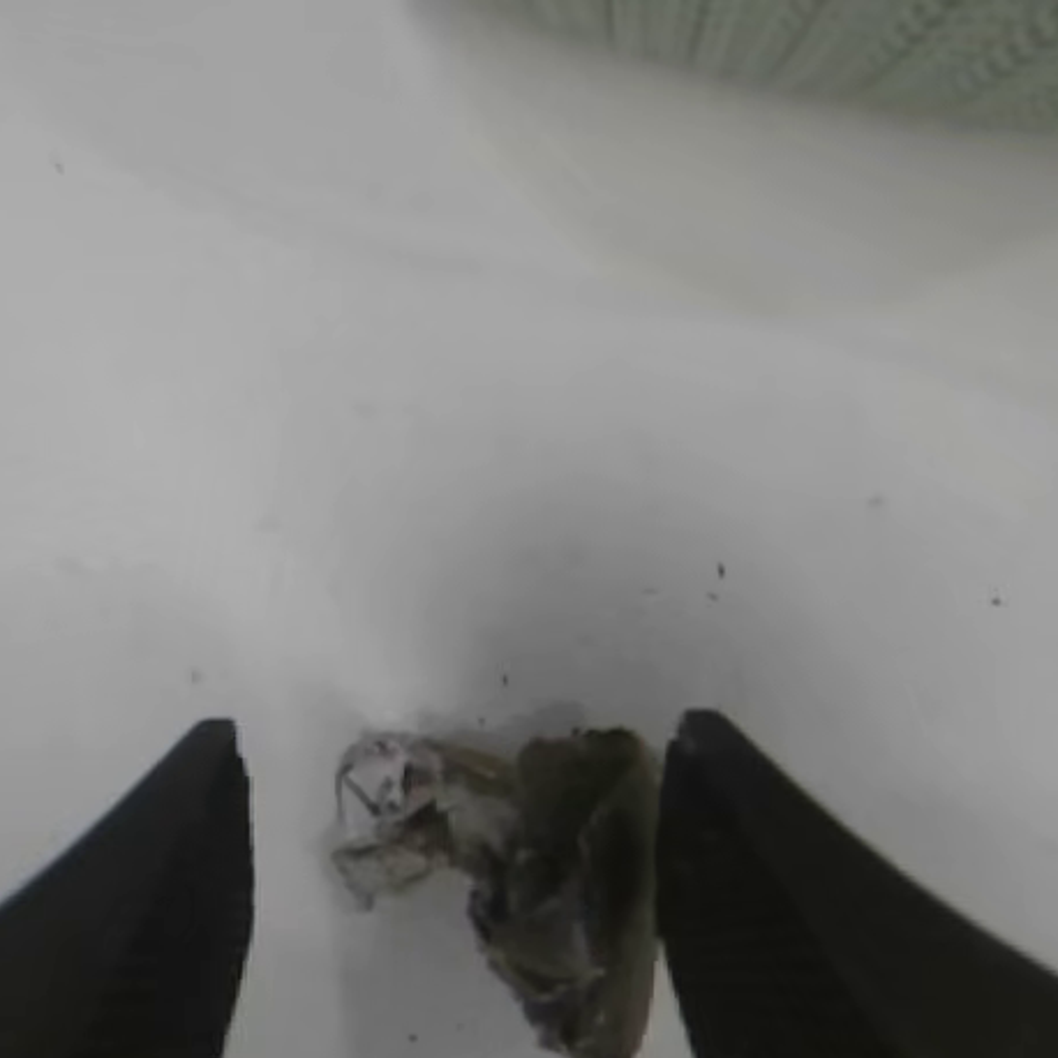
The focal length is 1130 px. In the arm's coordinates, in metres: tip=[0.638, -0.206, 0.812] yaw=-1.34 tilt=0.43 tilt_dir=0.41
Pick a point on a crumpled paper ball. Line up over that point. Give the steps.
Crumpled paper ball: pixel (513, 890)
Where the gripper would land: (461, 704)
Gap right in the picture ≈ 0.007 m
Gap up in the picture ≈ -0.014 m
Picture right, in the arm's axes = (cos(yaw), sin(yaw)) = (cos(-1.34), sin(-1.34)) = (0.229, -0.973)
Picture up, in the arm's axes = (-sin(yaw), cos(yaw)) = (0.973, 0.229)
Move = gap right × picture right + gap up × picture up = 0.007 × (0.229, -0.973) + (-0.014) × (0.973, 0.229) = (-0.012, -0.010) m
Goal = tip + move = (0.638, -0.206) + (-0.012, -0.010) = (0.626, -0.216) m
Distance to move = √((-0.012)² + (-0.010)²) = 0.016 m
Lined up to begin with (within 0.02 m)? 0.016 < 0.02, so yes
